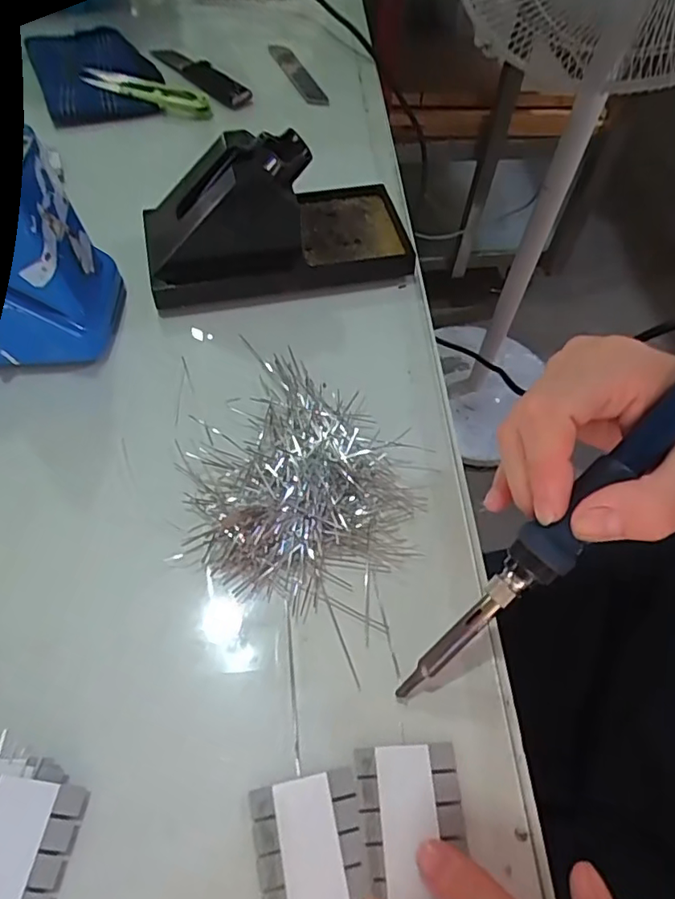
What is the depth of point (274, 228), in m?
0.309
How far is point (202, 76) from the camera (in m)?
0.472
